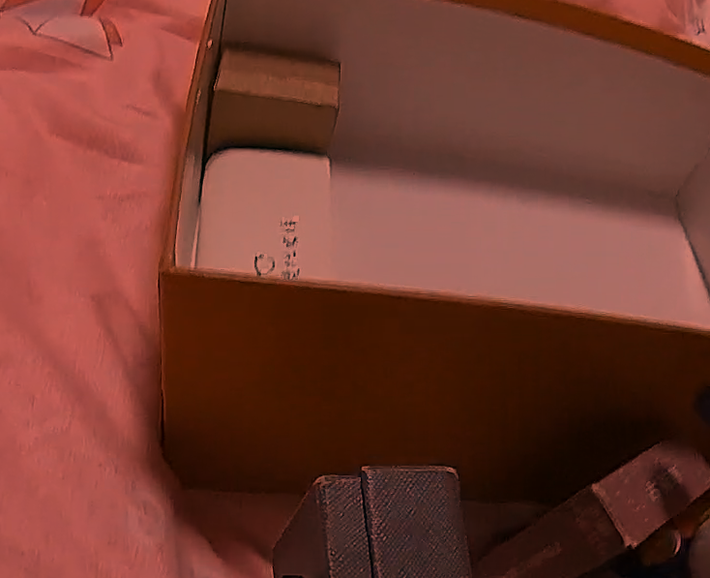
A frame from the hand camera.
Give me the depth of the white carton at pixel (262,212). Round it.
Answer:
32 cm.
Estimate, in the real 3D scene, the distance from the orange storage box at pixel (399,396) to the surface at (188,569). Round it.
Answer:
8 cm.
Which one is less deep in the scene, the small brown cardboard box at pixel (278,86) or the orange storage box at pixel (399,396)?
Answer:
The orange storage box.
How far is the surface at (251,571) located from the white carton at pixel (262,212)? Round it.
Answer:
16 cm.
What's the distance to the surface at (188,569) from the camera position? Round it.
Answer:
20 cm.
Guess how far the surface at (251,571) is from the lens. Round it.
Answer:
23 cm.
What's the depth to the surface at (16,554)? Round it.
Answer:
17 cm.
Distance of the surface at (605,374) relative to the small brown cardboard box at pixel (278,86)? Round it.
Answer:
20 cm.
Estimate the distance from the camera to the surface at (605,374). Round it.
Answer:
21 cm.
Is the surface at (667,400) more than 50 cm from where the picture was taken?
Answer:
No.
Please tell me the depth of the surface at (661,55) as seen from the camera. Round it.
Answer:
36 cm.
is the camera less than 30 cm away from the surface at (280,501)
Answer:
Yes.
